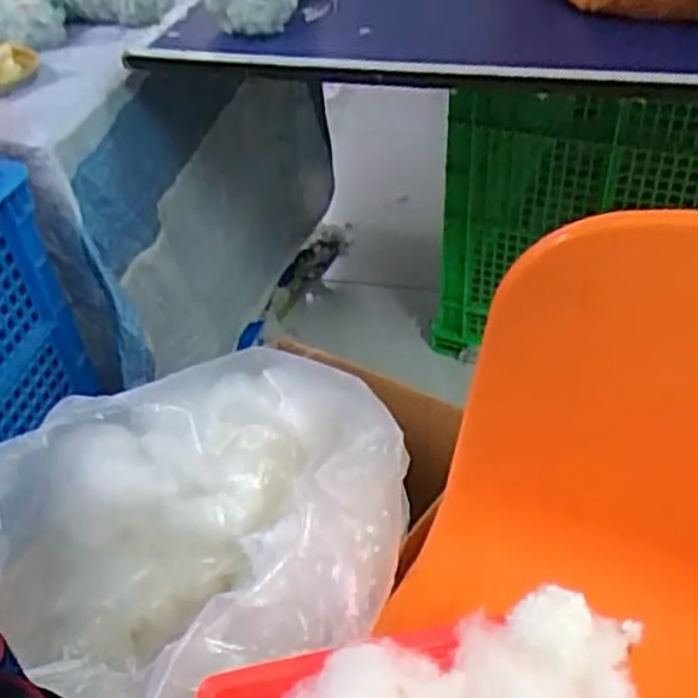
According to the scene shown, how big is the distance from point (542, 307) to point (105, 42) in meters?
0.611

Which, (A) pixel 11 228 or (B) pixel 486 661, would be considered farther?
(A) pixel 11 228

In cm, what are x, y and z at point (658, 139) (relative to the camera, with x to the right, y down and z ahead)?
(38.0, -24.5, 103.7)

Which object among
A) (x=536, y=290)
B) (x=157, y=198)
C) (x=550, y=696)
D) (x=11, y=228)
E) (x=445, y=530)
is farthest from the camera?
(x=157, y=198)

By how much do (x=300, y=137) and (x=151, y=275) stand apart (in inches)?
19.41

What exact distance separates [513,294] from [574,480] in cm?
16.8

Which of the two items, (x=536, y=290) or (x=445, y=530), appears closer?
(x=536, y=290)

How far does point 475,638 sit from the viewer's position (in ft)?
1.468

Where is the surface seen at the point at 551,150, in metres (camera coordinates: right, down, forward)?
(0.258, -0.240, 1.075)

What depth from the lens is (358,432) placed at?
648 millimetres

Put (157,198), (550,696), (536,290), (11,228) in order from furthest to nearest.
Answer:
(157,198) → (11,228) → (536,290) → (550,696)

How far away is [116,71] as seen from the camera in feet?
2.862

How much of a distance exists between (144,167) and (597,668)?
706mm

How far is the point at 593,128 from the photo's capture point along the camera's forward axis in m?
1.039

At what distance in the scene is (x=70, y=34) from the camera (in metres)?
0.973

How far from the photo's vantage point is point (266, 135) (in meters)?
1.309

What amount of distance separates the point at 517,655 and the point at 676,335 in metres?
0.271

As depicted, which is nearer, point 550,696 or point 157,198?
point 550,696

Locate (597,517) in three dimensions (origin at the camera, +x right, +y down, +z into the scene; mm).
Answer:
(204, 140, 640)

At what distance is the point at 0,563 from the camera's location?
23.03 inches

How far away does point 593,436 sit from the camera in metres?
0.630

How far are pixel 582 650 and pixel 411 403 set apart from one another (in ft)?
1.478

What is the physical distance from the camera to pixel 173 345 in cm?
100.0
